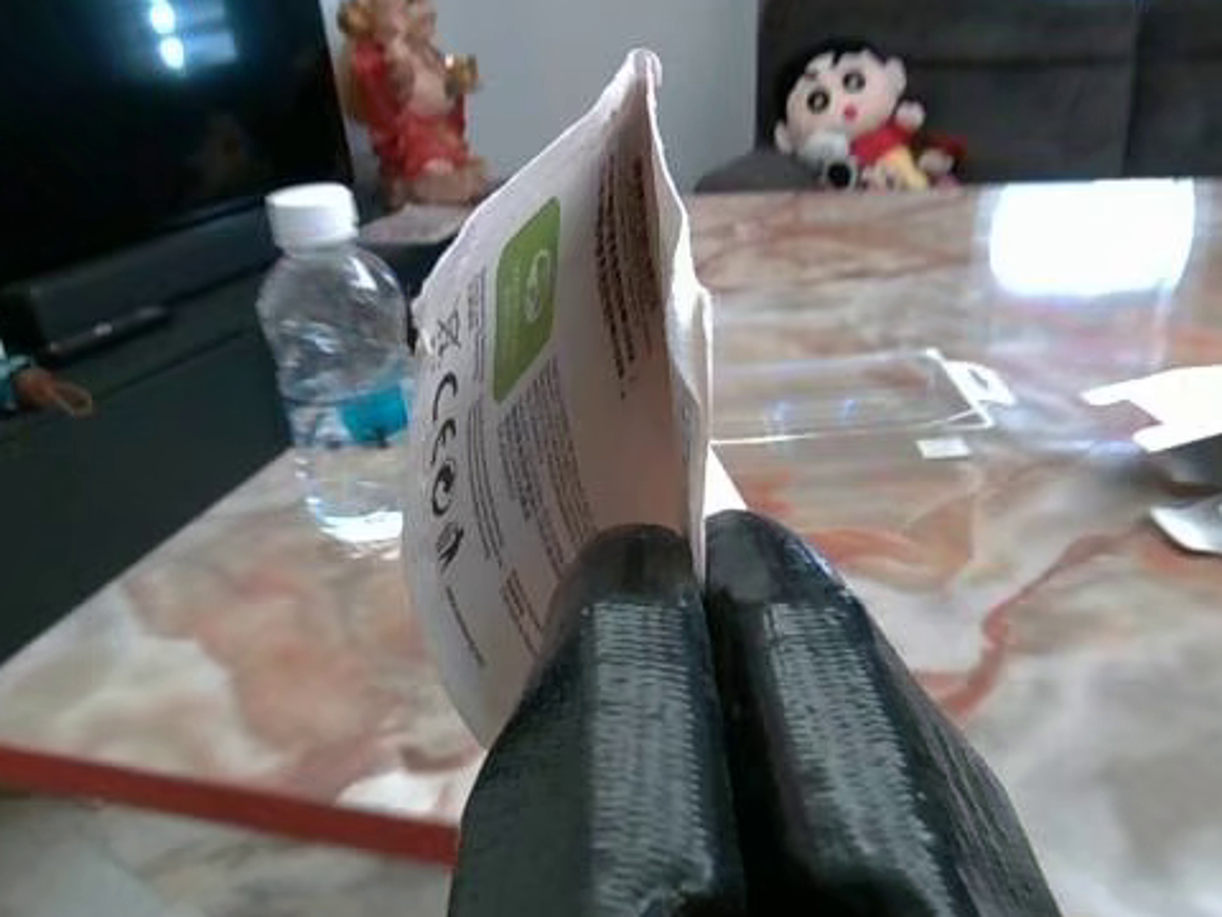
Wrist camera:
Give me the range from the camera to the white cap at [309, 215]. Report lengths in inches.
Approximately 14.9 in.
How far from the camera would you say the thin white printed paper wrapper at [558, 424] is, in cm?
Approximately 13.2 cm.
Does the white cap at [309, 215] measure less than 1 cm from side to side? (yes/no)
No.
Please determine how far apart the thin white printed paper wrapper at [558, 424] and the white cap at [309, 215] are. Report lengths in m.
Approximately 0.282 m.
